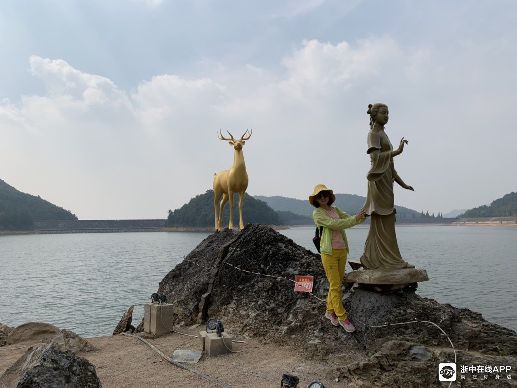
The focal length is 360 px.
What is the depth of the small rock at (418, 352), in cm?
490.6
